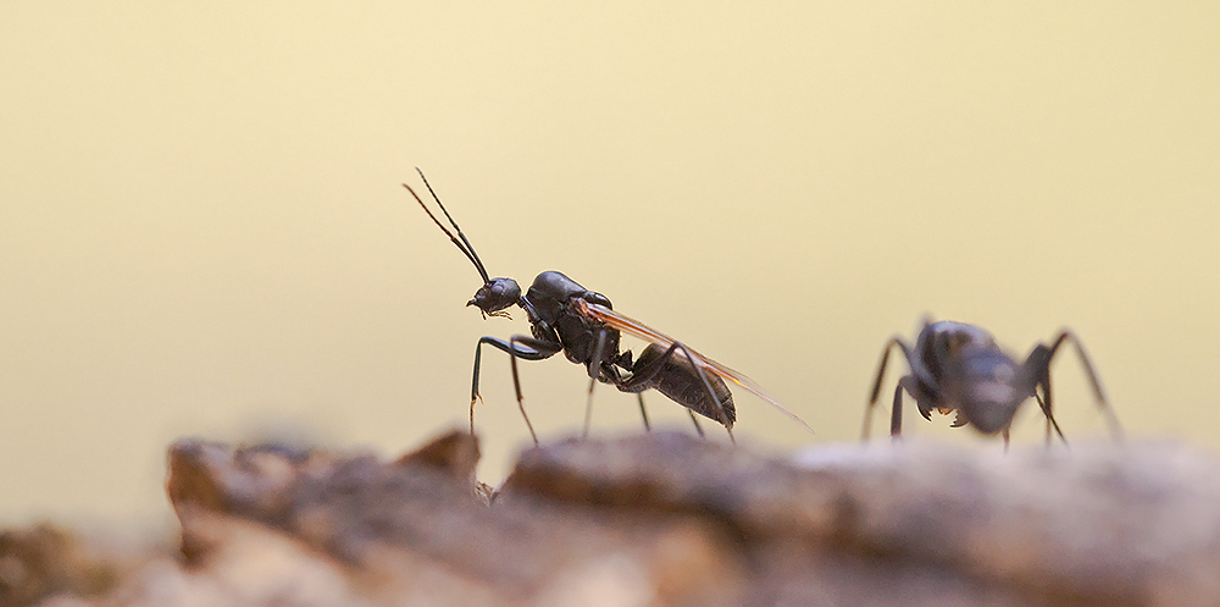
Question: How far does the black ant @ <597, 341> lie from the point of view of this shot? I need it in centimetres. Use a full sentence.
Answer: In camera coordinates, the black ant @ <597, 341> has a depth of 3.2 centimetres.

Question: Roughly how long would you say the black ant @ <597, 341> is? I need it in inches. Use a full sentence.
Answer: The maximum extent of the black ant @ <597, 341> is roughly 0.6 inches.

